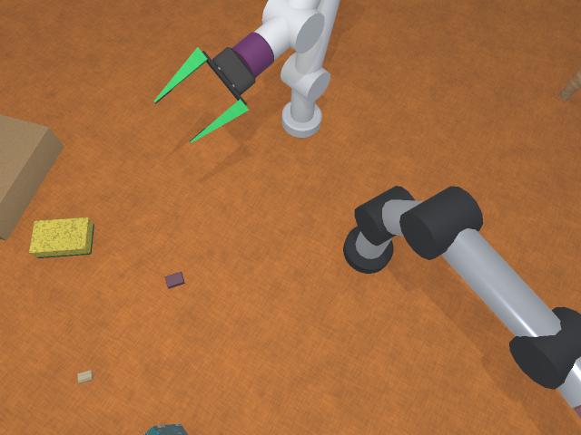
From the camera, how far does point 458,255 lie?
0.58m

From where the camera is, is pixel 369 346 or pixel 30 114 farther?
pixel 30 114

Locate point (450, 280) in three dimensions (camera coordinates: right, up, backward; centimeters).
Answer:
(33.1, -13.0, -88.3)

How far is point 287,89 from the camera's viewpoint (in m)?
1.08

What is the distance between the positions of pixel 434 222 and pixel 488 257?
88mm

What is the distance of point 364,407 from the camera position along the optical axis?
2.543 feet

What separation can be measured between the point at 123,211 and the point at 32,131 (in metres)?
0.26

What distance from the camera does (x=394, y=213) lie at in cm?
66.7

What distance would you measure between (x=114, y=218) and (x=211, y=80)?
0.43 metres

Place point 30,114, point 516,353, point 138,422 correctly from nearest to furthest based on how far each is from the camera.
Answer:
point 516,353
point 138,422
point 30,114

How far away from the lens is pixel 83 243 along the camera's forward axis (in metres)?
0.85

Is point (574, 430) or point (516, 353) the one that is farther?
point (574, 430)

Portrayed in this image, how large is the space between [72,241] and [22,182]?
0.17 meters

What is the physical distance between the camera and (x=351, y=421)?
764mm

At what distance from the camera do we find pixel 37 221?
0.87 meters

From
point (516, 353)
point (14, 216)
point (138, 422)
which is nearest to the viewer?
point (516, 353)

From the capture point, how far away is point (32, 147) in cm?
89.5

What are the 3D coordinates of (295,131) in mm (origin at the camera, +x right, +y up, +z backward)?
(12, 200, -999)

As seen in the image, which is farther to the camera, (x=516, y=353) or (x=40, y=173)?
(x=40, y=173)

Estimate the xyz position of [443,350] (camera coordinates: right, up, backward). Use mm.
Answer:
(294, -256, -823)

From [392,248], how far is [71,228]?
653mm

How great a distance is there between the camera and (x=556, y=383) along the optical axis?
54.6 centimetres

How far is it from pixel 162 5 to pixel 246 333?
935 millimetres
